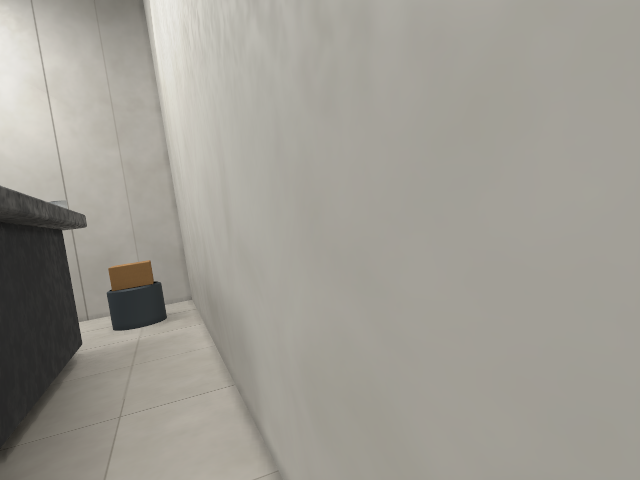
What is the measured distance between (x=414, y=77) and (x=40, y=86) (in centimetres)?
395.4

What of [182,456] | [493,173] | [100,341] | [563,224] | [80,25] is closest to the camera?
[563,224]

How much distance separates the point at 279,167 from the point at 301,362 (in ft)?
0.937

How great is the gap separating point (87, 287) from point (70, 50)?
6.389 feet

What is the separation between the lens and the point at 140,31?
354.0 centimetres

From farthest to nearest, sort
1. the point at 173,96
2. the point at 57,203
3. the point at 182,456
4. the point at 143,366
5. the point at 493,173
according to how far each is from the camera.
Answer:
1. the point at 57,203
2. the point at 173,96
3. the point at 143,366
4. the point at 182,456
5. the point at 493,173

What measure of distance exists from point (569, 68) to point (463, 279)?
123mm

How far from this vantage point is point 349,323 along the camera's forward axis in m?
0.415

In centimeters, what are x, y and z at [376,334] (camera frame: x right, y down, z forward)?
(5.0, 8.4, 36.2)

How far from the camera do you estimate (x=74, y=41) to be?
3.361 metres

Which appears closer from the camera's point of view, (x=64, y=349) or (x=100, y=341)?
(x=64, y=349)

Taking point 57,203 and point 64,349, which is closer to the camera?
point 64,349

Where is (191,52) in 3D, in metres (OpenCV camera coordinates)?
(-0.376, -0.548, 1.197)

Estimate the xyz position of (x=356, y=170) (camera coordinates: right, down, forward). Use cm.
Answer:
(3.1, -5.9, 34.9)

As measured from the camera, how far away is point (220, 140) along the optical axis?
96.6 centimetres

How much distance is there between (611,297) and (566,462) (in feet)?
0.293

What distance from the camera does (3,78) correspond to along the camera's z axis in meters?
3.187

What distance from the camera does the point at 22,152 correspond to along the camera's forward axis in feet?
10.595

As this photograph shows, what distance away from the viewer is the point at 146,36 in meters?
3.556

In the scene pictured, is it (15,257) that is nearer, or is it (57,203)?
(15,257)

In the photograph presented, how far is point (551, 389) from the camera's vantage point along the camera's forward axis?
0.197 meters

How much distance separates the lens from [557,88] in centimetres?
17.1

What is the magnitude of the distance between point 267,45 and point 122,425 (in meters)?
1.253
